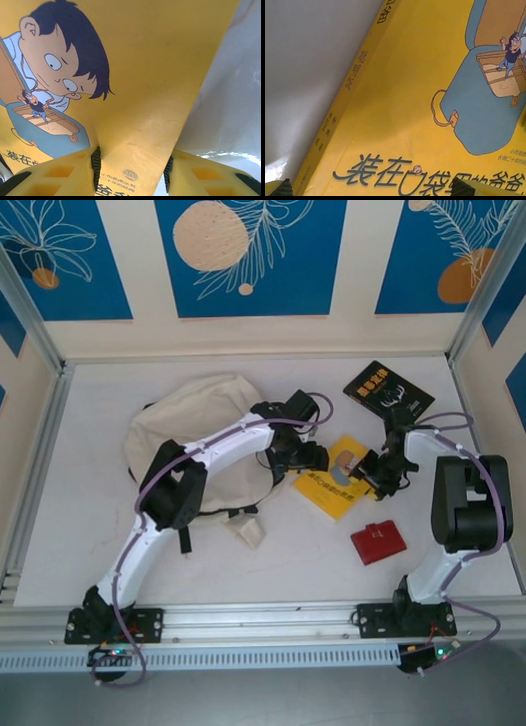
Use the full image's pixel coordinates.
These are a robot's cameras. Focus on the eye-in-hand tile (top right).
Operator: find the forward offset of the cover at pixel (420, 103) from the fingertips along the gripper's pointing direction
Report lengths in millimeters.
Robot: 33
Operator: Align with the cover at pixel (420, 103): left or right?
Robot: right
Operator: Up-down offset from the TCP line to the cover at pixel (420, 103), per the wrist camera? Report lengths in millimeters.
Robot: up 18
